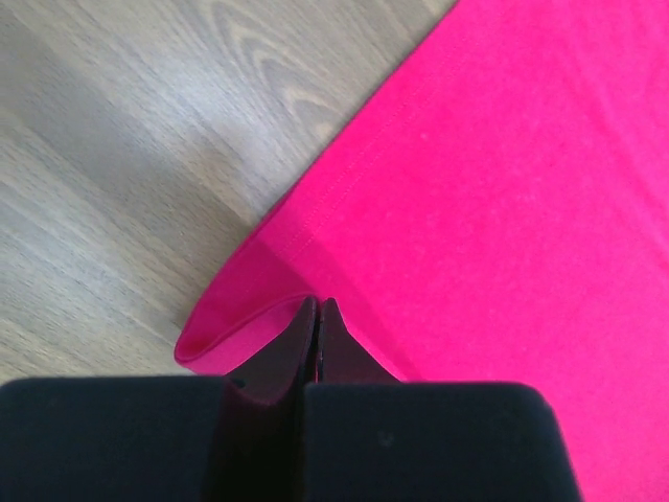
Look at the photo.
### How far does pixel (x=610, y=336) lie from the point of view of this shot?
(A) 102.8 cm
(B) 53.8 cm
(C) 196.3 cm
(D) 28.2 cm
D

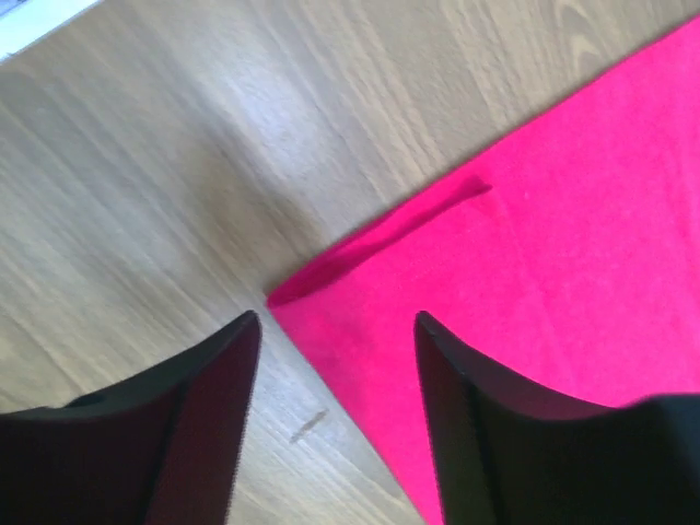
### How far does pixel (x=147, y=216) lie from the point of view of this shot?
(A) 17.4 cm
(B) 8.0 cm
A

